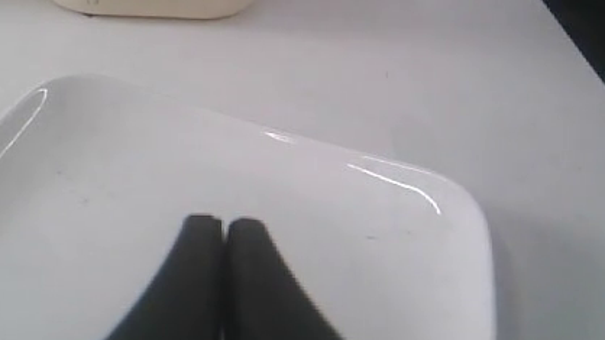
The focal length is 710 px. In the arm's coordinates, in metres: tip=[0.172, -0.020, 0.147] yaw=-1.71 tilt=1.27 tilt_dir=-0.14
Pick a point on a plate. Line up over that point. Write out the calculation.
Plate: pixel (126, 251)
Where the gripper would land: below the picture
Gap right in the picture ≈ -0.037 m
Gap up in the picture ≈ 0.132 m
Picture right, in the arm's axes = (cos(yaw), sin(yaw)) = (cos(-1.71), sin(-1.71)) = (-0.139, -0.990)
Picture up, in the arm's axes = (-sin(yaw), cos(yaw)) = (0.990, -0.139)
Move = gap right × picture right + gap up × picture up = -0.037 × (-0.139, -0.990) + 0.132 × (0.990, -0.139) = (0.136, 0.018) m
Target = tip + move = (0.172, -0.020) + (0.136, 0.018) = (0.308, -0.002) m
Length of the move = √(0.136² + 0.018²) = 0.137 m
Lined up already (within 0.02 m)? 0.137 ≥ 0.02, so no
